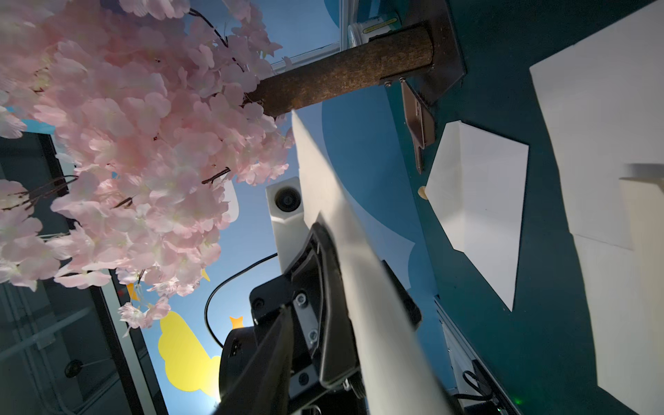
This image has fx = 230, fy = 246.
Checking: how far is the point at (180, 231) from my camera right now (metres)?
0.21
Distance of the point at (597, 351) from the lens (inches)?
8
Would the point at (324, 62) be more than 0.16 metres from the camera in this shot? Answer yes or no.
Yes
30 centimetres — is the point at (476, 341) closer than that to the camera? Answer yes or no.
No
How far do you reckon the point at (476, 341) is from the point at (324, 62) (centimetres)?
55
